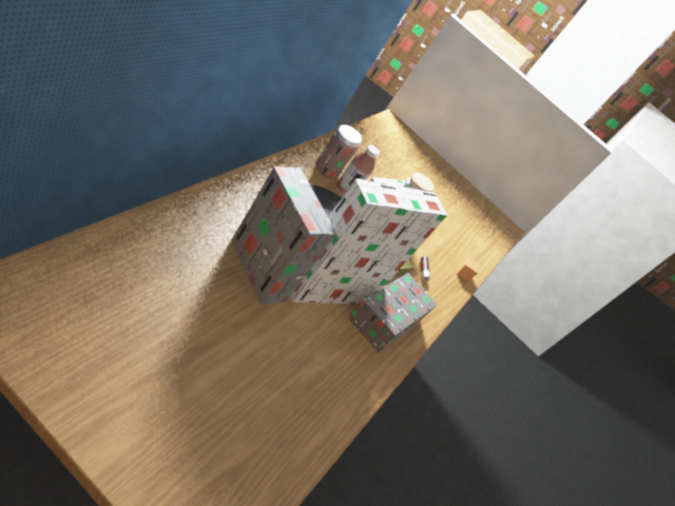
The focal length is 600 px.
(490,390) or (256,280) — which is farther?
(490,390)

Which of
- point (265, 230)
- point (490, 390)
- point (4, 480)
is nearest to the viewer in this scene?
point (265, 230)

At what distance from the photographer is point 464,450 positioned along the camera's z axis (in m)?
2.167

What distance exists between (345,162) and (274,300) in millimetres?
494

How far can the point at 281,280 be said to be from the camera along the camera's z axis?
1100mm

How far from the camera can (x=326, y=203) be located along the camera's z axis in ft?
4.745

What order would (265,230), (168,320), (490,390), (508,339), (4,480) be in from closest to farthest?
(168,320) → (265,230) → (4,480) → (490,390) → (508,339)

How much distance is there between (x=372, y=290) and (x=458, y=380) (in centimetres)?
128.5

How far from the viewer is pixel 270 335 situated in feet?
3.624

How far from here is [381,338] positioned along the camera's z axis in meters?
1.199

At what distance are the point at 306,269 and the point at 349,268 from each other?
95mm

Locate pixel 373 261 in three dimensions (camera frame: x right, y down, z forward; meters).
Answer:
(0.070, 0.017, 1.168)

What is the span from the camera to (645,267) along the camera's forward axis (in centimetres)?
238.5

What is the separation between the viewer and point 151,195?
147.9 centimetres

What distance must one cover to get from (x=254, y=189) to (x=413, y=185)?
0.386 m

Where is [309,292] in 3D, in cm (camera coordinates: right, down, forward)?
(-5.5, 7.7, 118.0)

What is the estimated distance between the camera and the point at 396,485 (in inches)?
75.63

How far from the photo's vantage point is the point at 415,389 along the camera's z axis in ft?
7.356

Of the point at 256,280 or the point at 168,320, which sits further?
the point at 256,280

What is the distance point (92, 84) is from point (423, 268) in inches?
32.53

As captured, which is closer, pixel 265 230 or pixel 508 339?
pixel 265 230

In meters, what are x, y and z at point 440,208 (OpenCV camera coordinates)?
(0.192, -0.084, 1.127)

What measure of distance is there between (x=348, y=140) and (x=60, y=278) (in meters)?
0.748
